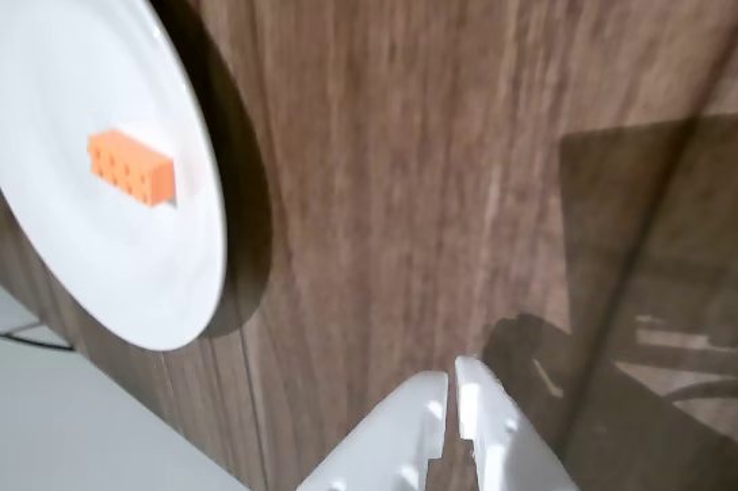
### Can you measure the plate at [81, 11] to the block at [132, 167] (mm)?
about 68 mm

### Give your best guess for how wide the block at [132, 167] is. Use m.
about 0.019 m

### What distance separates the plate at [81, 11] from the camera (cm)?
about 18.7 cm

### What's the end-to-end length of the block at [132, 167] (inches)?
about 1.5 in

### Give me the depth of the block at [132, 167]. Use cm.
about 17.8 cm

